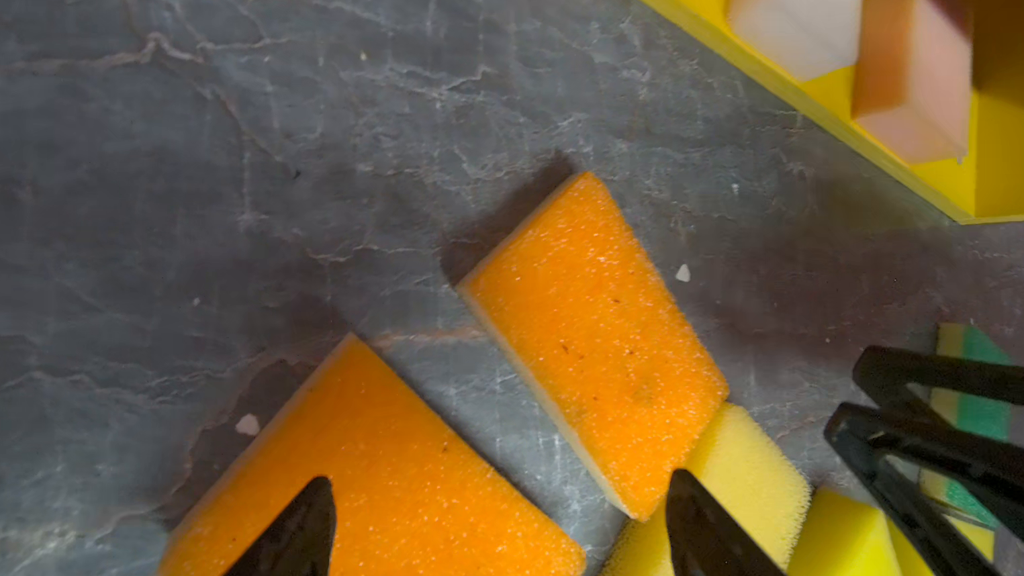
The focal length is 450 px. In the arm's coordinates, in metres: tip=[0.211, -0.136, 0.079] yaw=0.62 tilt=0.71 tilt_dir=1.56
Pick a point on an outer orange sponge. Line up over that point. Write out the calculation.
Outer orange sponge: at (392, 509)
Where the gripper would land: (418, 428)
Offset right in the image ≈ -0.008 m
Offset up in the image ≈ -0.021 m
Image right, in the arm's axes = (cos(yaw), sin(yaw)) = (cos(0.62), sin(0.62)) = (0.814, 0.581)
Image up, in the arm's axes = (-sin(yaw), cos(yaw)) = (-0.581, 0.814)
Move = offset right × image right + offset up × image up = -0.008 × (0.814, 0.581) + (-0.021) × (-0.581, 0.814) = (0.006, -0.022) m
Target = tip + move = (0.211, -0.136) + (0.006, -0.022) = (0.217, -0.158) m
Length of the move = √(0.006² + (-0.022)²) = 0.023 m
Lined up already (within 0.02 m)? 0.023 ≥ 0.02, so no
